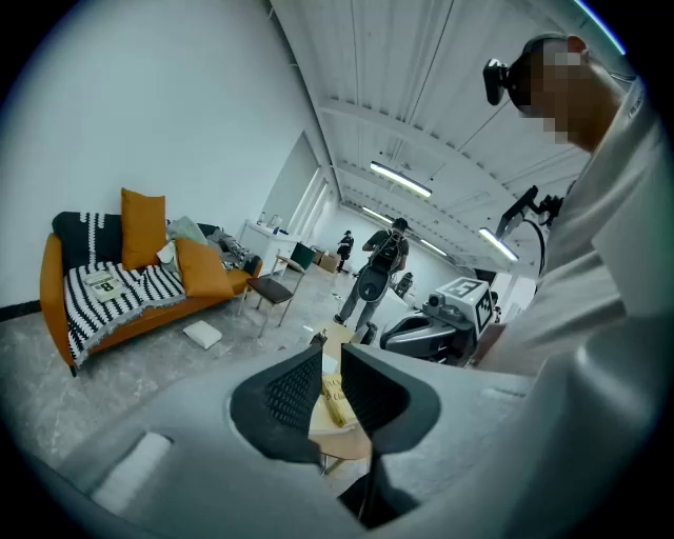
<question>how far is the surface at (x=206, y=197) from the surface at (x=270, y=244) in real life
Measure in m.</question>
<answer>1.021 m</answer>
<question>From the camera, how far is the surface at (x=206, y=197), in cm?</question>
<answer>126.9 cm</answer>
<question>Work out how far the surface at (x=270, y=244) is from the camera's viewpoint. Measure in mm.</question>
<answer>2135 mm</answer>
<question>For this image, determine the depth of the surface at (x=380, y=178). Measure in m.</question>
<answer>3.509 m</answer>
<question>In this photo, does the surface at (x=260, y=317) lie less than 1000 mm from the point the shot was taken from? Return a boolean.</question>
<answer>False</answer>
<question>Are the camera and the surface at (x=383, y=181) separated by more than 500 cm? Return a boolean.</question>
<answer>False</answer>
